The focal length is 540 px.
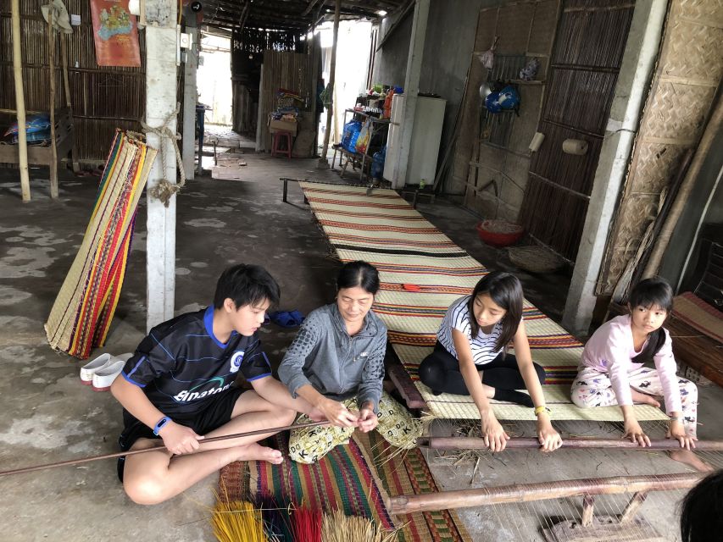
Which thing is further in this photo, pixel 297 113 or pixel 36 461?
pixel 297 113

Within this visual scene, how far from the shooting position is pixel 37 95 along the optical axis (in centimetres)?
675

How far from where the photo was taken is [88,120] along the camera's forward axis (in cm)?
709

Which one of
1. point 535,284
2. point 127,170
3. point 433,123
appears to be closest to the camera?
point 127,170

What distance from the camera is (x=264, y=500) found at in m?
1.94

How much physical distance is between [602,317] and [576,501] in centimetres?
204

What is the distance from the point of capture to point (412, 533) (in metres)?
1.89

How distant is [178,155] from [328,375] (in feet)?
4.43

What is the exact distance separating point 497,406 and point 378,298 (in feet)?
3.81

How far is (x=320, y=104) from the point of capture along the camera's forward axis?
36.4 feet

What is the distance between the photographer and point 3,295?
132 inches

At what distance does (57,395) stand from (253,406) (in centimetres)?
98

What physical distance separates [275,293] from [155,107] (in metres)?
1.45

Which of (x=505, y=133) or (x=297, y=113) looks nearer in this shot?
(x=505, y=133)

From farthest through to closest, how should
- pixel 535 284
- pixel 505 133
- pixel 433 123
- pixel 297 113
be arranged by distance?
pixel 297 113 > pixel 433 123 > pixel 505 133 > pixel 535 284

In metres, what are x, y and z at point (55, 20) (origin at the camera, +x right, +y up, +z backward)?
(-3.21, 2.62, -5.62)

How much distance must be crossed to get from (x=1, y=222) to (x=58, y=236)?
2.21ft

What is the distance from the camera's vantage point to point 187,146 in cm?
709

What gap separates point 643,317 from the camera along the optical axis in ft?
7.55

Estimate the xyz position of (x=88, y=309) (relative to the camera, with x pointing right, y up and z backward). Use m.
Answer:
(-1.39, -0.20, -2.73)

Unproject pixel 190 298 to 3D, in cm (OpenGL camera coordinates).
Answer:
(-116, -19, -363)

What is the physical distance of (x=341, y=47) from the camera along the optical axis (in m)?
15.0

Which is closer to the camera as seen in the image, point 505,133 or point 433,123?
point 505,133
